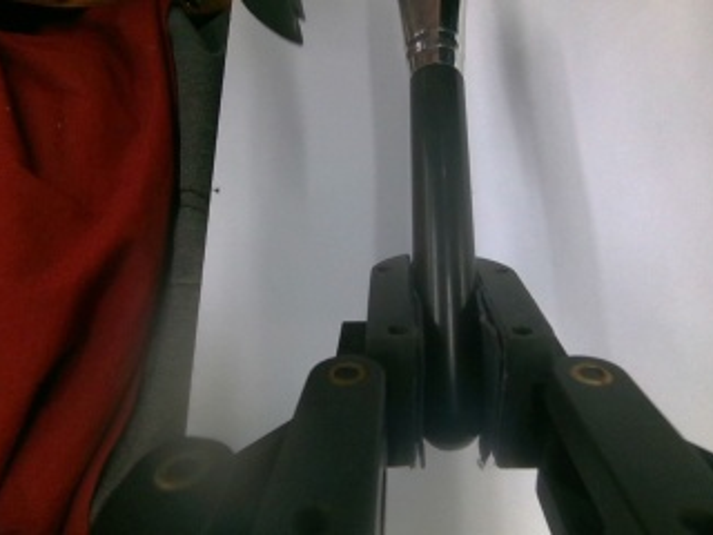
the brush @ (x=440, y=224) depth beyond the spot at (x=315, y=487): 36 mm
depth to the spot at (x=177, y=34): 285 mm
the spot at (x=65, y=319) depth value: 210 mm
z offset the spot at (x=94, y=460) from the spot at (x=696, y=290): 96 mm
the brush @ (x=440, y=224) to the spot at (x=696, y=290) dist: 103 mm
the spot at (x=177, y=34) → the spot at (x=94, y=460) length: 231 mm
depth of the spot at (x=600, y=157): 152 mm
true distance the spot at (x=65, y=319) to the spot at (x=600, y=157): 217 mm
